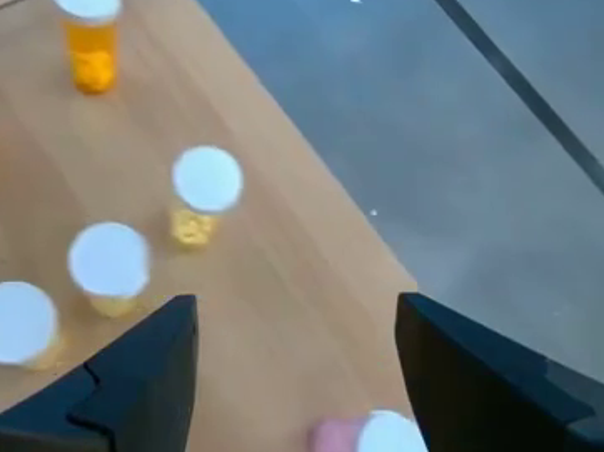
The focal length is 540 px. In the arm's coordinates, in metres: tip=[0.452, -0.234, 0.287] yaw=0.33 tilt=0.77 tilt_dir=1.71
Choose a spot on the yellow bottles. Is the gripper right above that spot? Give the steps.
Yellow bottles: at (110, 262)
Where the gripper would land: (219, 384)
Offset right in the image ≈ -0.046 m
Offset up in the image ≈ 0.033 m
Image right, in the arm's axes = (cos(yaw), sin(yaw)) = (cos(0.33), sin(0.33)) = (0.946, 0.324)
Image up, in the arm's axes = (-sin(yaw), cos(yaw)) = (-0.324, 0.946)
Move = offset right · image right + offset up · image up = -0.046 · (0.946, 0.324) + 0.033 · (-0.324, 0.946) = (-0.054, 0.016) m
Goal = tip + move = (0.452, -0.234) + (-0.054, 0.016) = (0.398, -0.218) m
Length of the move = √((-0.054)² + 0.016²) = 0.056 m
Lined up (within 0.02 m)? 0.056 ≥ 0.02, so no
